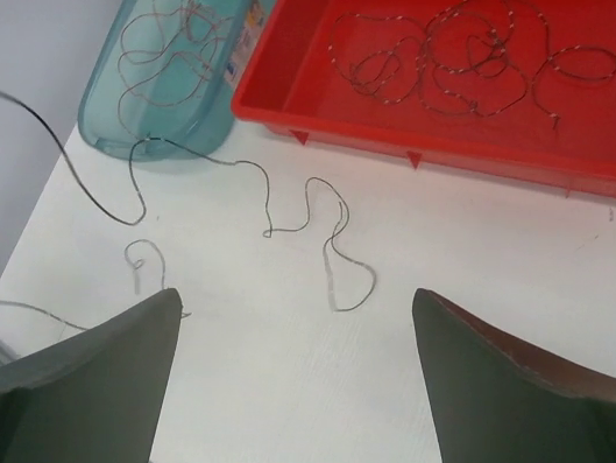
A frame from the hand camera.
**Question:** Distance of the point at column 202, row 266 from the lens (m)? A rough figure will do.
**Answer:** 0.58

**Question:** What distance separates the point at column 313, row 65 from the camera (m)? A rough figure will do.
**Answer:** 0.60

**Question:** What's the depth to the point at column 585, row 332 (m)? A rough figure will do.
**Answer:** 0.38

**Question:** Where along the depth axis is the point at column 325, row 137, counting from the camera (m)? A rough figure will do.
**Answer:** 0.50

